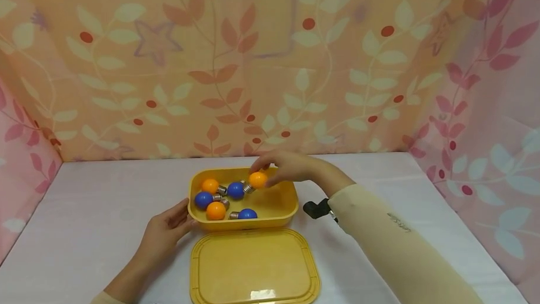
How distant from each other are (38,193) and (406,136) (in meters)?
1.01

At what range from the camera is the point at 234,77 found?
24.19 inches

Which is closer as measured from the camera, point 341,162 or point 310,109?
point 310,109

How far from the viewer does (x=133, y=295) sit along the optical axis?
459mm

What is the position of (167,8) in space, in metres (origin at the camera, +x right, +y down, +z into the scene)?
(-0.190, -0.296, 0.480)

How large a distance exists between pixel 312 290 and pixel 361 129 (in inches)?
18.40

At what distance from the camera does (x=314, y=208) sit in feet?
1.77

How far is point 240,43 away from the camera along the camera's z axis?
21.96 inches

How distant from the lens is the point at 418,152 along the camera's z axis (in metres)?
0.84

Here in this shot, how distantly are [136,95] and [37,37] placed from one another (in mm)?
218

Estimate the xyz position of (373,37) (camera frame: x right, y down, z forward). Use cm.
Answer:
(21.6, -26.8, 60.0)

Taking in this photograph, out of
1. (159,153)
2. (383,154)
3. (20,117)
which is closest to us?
(20,117)

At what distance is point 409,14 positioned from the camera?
0.57 metres

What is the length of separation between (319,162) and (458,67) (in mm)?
433

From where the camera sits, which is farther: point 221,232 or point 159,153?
point 159,153

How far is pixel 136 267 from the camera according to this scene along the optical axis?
1.508 feet

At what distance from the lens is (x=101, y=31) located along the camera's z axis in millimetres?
484

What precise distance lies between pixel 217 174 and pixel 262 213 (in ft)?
0.51

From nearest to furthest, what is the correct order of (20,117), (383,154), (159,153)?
1. (20,117)
2. (159,153)
3. (383,154)

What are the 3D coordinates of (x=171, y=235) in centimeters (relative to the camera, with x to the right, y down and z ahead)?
(-18.9, 17.8, 51.8)

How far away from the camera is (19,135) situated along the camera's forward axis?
0.55 m

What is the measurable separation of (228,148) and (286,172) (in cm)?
28.1

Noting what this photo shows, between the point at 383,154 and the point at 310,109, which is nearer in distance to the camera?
the point at 310,109
